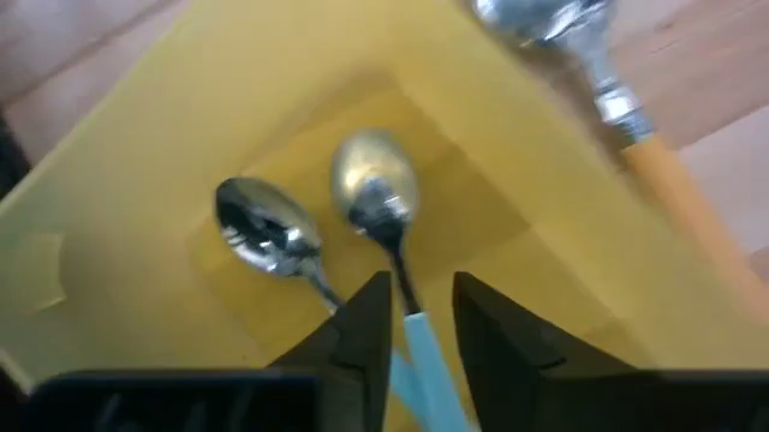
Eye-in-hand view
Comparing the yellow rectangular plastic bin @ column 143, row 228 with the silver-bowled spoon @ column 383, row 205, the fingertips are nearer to the silver-bowled spoon.
